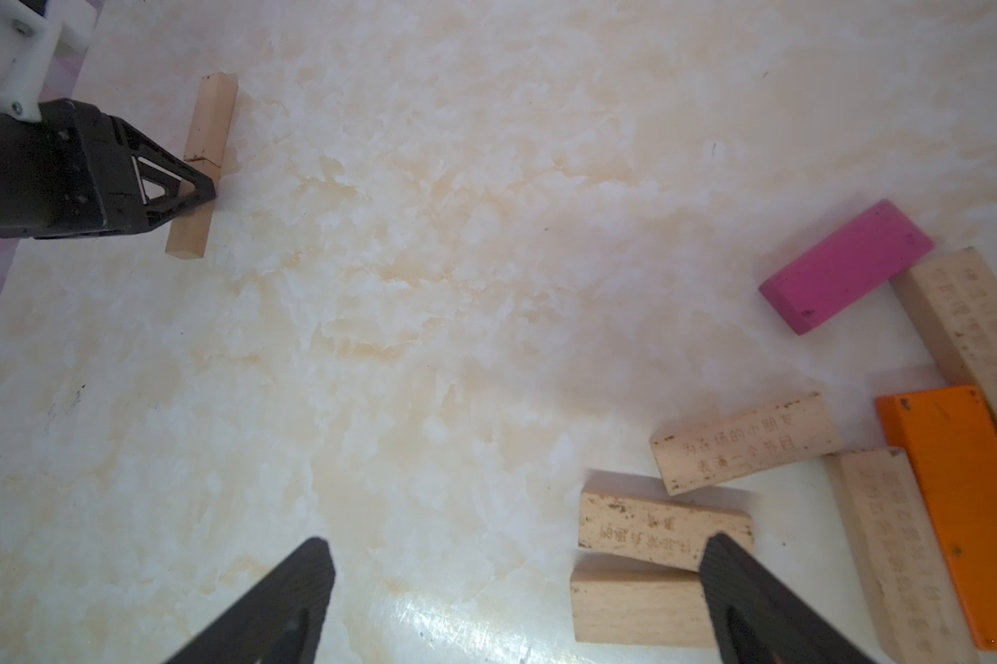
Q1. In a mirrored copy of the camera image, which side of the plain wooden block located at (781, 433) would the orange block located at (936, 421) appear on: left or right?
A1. left

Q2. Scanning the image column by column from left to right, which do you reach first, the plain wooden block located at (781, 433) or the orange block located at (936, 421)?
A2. the plain wooden block

